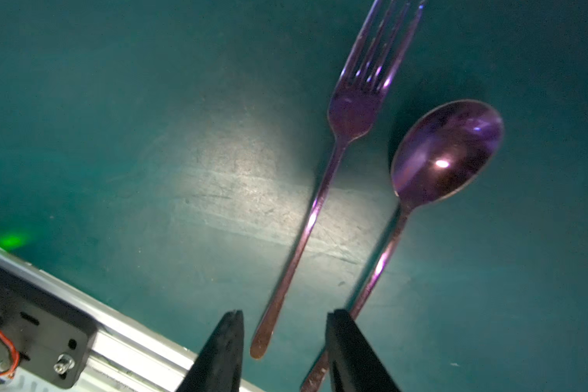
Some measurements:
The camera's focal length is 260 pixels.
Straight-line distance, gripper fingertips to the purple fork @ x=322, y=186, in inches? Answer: 3.0
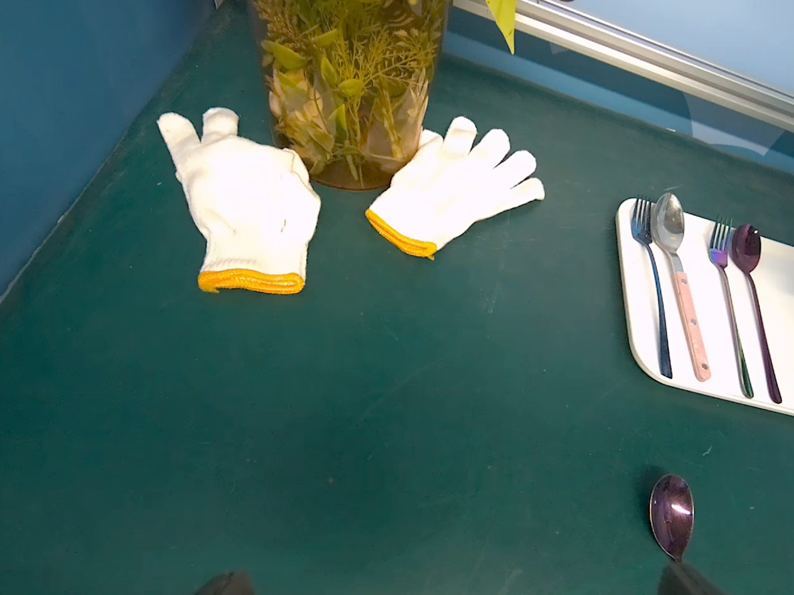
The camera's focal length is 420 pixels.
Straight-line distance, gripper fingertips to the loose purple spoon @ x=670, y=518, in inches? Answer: 10.7
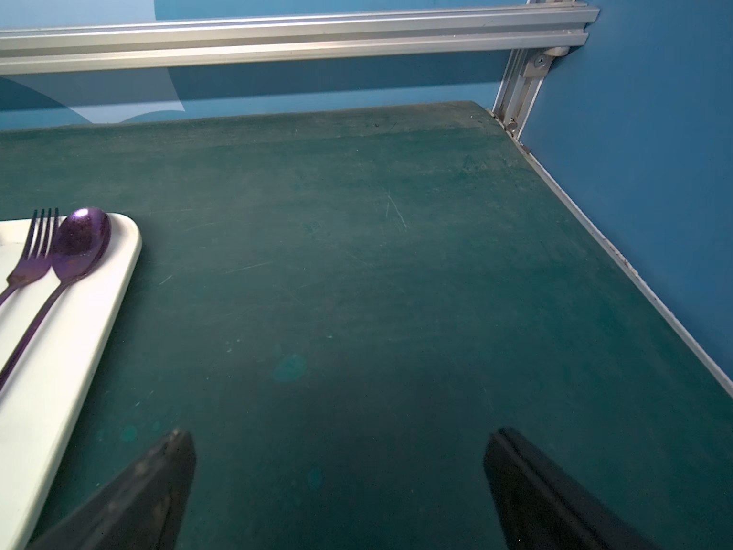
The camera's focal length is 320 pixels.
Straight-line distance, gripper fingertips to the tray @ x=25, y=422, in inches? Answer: 7.3
